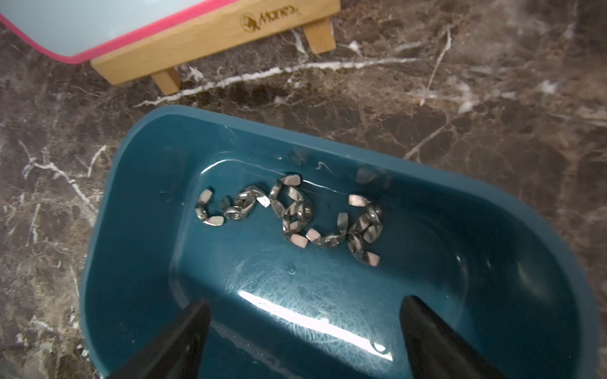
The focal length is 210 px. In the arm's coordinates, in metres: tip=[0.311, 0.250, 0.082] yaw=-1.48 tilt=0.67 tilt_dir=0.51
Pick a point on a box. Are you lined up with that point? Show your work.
Box: at (137, 229)
Spot straight below the gripper: (329, 276)
Gap right in the image ≈ -0.140 m
Gap up in the image ≈ 0.031 m
Image right, in the arm's axes = (cos(yaw), sin(yaw)) = (cos(-1.48), sin(-1.48)) = (0.091, -0.996)
Image up, in the arm's axes = (-sin(yaw), cos(yaw)) = (0.996, 0.091)
Move = gap right * image right + gap up * image up = -0.140 * (0.091, -0.996) + 0.031 * (0.996, 0.091) = (0.018, 0.142) m
New position = tip + move = (0.311, 0.250) + (0.018, 0.142) = (0.329, 0.392) m
Distance to move = sqrt(0.018^2 + 0.142^2) = 0.143 m
Lined up (within 0.02 m)? 0.143 >= 0.02, so no
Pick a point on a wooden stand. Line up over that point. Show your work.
Wooden stand: at (213, 39)
Spot straight below the gripper: (329, 276)
Gap right in the image ≈ -0.068 m
Gap up in the image ≈ 0.151 m
Image right, in the arm's axes = (cos(yaw), sin(yaw)) = (cos(-1.48), sin(-1.48)) = (0.091, -0.996)
Image up, in the arm's axes = (-sin(yaw), cos(yaw)) = (0.996, 0.091)
Move = gap right * image right + gap up * image up = -0.068 * (0.091, -0.996) + 0.151 * (0.996, 0.091) = (0.144, 0.081) m
New position = tip + move = (0.311, 0.250) + (0.144, 0.081) = (0.455, 0.331) m
Distance to move = sqrt(0.144^2 + 0.081^2) = 0.165 m
Lined up before the move (within 0.02 m)? 0.165 >= 0.02, so no
